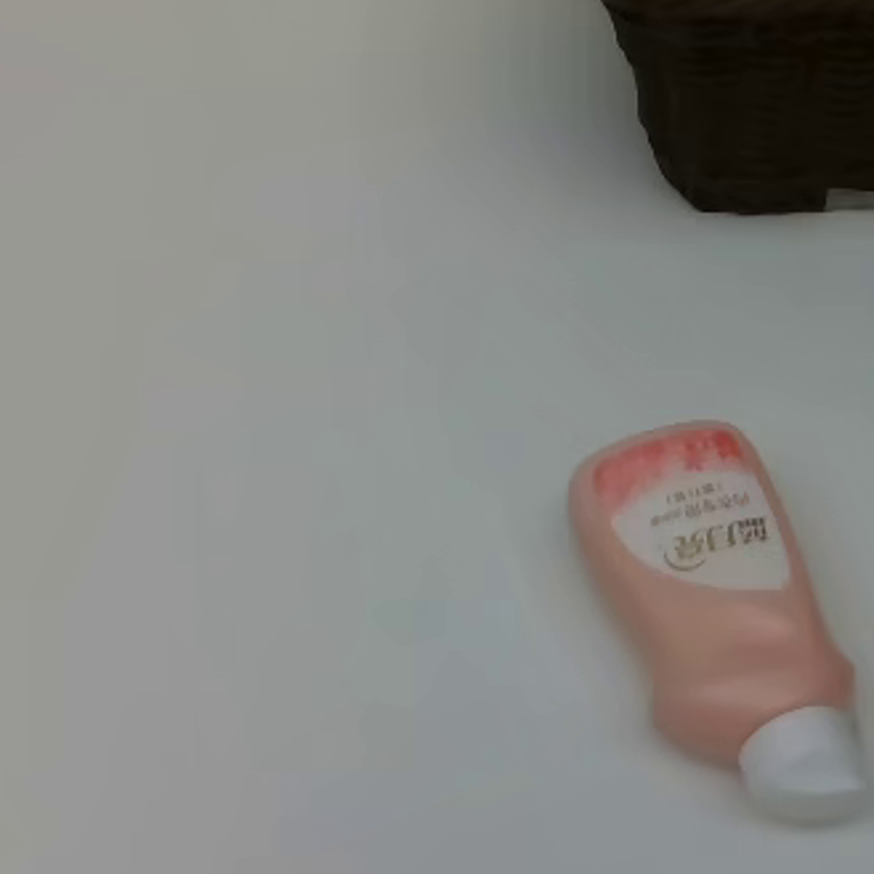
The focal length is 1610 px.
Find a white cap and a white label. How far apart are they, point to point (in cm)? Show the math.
White cap: pixel (803, 777), depth ≈ 37.9 cm
White label: pixel (702, 529), depth ≈ 41.4 cm
Gap across the image ≈ 6.3 cm
Depth gap = 41.4 − 37.9 = 3.5 cm
Distance = √(gap across the image² + depth gap²) = √(6.3² + 3.5²) = 7.2 cm
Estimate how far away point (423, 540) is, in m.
0.446
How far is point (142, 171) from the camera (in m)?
0.530
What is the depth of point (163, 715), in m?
0.411
